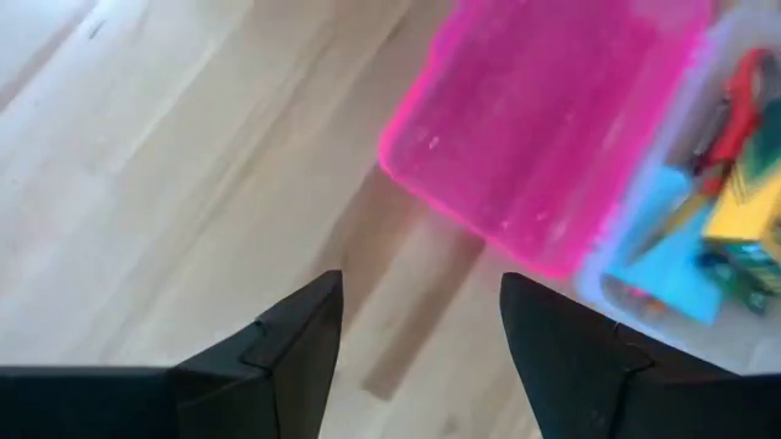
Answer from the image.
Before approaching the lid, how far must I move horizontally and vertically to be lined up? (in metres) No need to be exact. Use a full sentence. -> To center the lid on the tool axis, the gripper moves 0.07 metres right and 0.02 metres up.
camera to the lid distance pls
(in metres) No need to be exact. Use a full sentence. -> The lid sits 0.27 metres from the camera.
